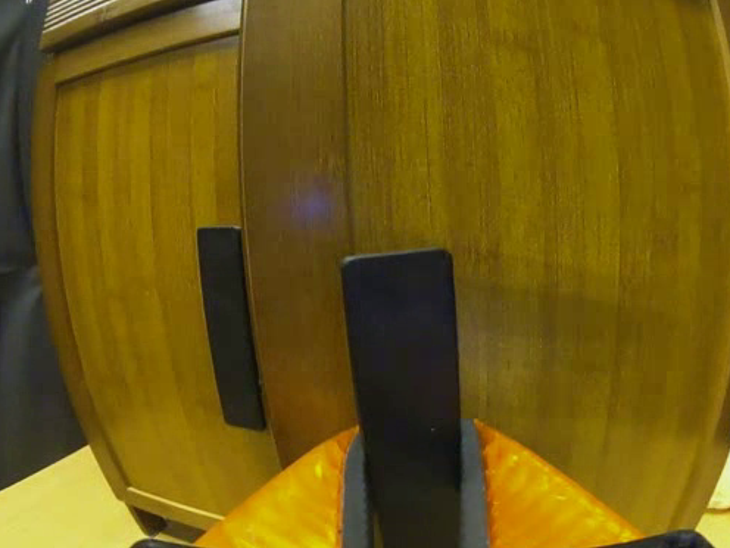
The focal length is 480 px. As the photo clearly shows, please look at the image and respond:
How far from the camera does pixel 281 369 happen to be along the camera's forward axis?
167 millimetres

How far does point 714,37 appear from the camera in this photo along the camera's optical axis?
0.586 ft

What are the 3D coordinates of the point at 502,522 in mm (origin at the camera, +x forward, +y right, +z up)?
(91, 29, -65)

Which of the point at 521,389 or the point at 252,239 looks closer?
the point at 252,239

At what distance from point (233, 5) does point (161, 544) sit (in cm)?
35.0

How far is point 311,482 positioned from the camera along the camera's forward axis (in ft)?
0.386

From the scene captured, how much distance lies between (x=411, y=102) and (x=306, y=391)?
4.96 inches

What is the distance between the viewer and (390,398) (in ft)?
0.448

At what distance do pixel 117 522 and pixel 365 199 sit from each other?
668mm

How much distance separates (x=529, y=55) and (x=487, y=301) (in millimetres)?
116

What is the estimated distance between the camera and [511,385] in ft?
0.627

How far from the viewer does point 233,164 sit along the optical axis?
0.313 meters

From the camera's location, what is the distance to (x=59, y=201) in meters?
0.362

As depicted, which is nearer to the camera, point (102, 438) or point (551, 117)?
point (551, 117)

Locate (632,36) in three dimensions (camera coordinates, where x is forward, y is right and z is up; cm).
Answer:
(17.0, 12.5, 12.6)

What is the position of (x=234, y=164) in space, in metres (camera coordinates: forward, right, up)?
(0.313, -0.092, 0.085)

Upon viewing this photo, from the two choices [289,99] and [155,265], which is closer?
[289,99]

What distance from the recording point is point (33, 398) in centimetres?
91.6

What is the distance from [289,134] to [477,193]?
74mm

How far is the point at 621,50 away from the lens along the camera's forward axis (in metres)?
0.171

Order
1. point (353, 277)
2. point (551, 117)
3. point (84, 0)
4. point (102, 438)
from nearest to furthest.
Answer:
point (353, 277)
point (551, 117)
point (84, 0)
point (102, 438)

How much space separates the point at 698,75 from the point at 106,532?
818 mm

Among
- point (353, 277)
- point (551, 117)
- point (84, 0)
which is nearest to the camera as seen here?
point (353, 277)
